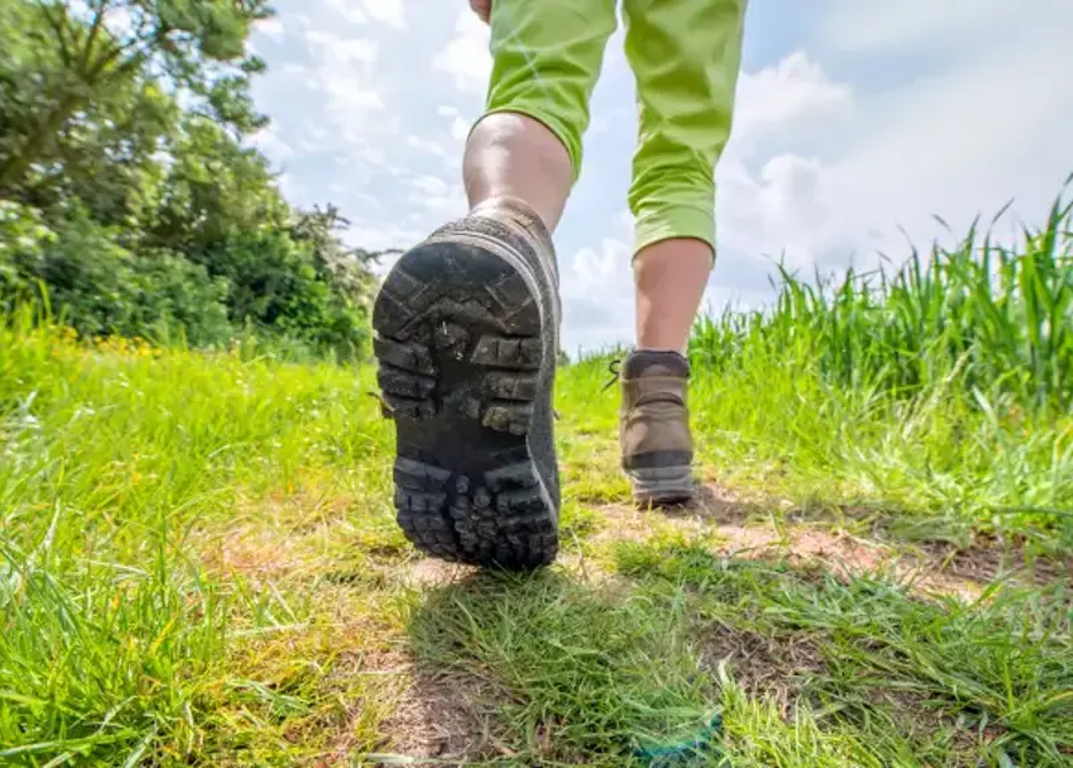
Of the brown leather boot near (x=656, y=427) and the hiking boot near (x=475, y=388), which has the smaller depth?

hiking boot

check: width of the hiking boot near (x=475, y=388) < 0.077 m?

No.

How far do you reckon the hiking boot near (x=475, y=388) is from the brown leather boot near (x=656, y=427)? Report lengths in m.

0.352

